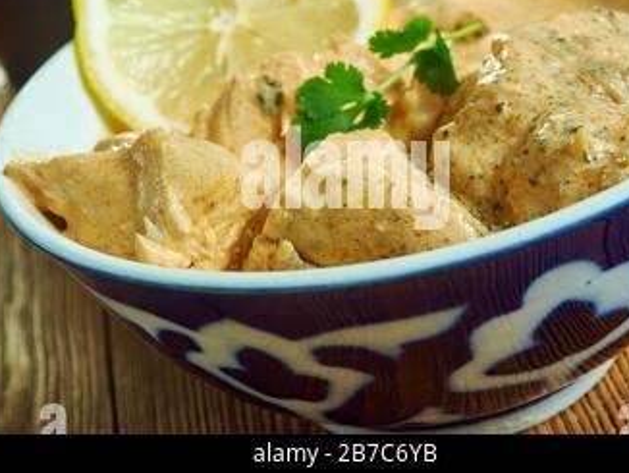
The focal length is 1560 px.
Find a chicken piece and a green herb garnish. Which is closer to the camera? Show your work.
Chicken piece: at (570, 114), depth: about 28.7 cm
Green herb garnish: at (371, 107), depth: about 31.7 cm
Depths: 28.7 < 31.7
Closer: chicken piece
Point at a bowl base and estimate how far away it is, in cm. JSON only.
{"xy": [512, 417], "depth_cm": 31.1}
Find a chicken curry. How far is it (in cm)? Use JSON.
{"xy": [498, 132], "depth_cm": 29.3}
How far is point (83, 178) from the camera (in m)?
0.31
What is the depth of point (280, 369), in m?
0.28
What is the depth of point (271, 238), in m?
0.29
